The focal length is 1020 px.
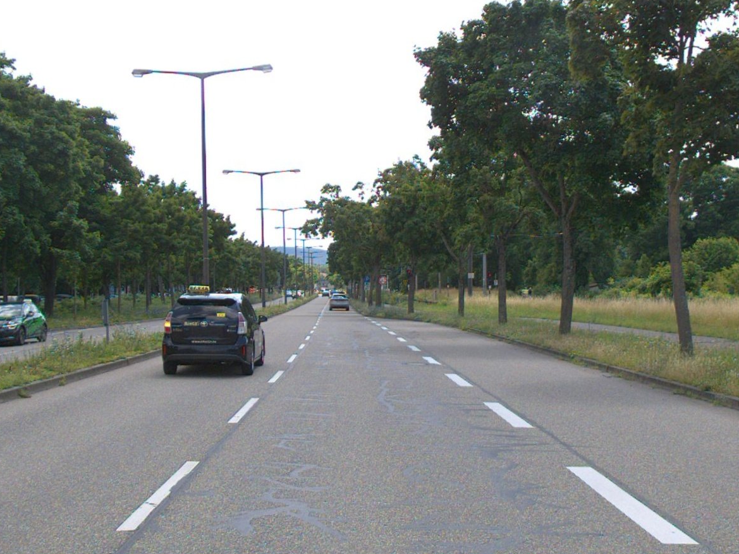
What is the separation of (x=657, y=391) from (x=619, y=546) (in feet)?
37.8

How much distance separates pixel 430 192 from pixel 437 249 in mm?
12664

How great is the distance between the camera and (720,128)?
68.5ft

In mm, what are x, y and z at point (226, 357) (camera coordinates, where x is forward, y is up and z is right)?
(18793, -1405, -2634)

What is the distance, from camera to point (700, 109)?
20.1 meters

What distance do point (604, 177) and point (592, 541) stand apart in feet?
86.2

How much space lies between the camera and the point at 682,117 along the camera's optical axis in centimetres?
2017

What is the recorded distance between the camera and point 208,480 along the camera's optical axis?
28.0 feet

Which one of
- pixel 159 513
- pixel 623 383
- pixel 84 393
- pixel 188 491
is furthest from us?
pixel 623 383

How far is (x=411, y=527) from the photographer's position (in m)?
6.94

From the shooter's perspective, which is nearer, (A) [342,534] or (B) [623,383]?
(A) [342,534]

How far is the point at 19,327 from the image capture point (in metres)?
35.2

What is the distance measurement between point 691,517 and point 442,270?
5985 centimetres

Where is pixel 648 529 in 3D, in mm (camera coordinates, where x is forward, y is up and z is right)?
(7012, -1665, 1931)

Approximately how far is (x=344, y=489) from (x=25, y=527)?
2518mm

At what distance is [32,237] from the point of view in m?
61.7

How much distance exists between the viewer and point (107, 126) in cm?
7160

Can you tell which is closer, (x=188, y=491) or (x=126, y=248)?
(x=188, y=491)

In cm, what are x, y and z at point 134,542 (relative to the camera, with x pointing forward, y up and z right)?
(641, -160, -148)

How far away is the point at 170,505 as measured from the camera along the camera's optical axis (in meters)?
7.57

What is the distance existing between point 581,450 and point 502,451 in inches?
36.0

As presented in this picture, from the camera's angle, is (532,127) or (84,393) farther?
(532,127)

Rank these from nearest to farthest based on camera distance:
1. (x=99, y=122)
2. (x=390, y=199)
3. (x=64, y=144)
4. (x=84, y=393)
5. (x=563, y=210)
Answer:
(x=84, y=393) → (x=563, y=210) → (x=64, y=144) → (x=390, y=199) → (x=99, y=122)
